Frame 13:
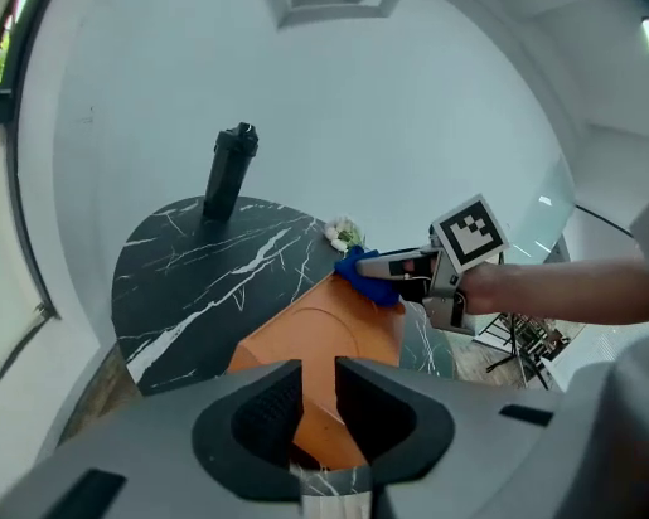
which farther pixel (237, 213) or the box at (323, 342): pixel (237, 213)
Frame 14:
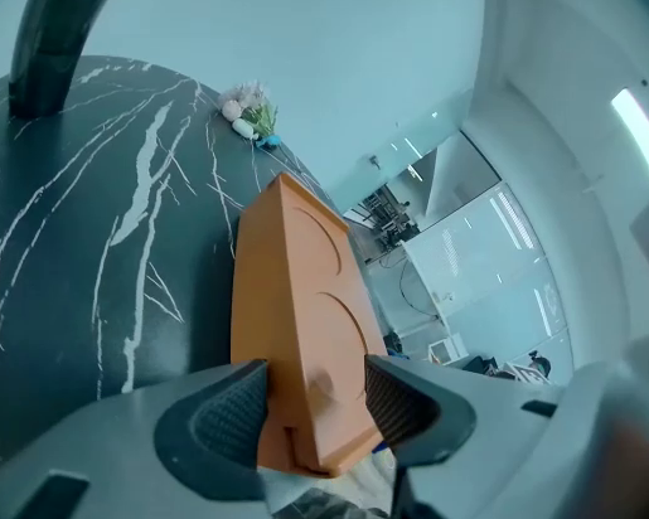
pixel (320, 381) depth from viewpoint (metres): 0.100
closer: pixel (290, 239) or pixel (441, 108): pixel (290, 239)
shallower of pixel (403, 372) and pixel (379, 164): pixel (403, 372)
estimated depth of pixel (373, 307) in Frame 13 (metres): 0.281
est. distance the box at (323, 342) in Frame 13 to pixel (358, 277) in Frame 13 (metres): 0.128
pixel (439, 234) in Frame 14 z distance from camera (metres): 2.182
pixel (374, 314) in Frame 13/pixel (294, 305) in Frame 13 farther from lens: pixel (374, 314) in Frame 13
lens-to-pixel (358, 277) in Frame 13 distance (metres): 0.286
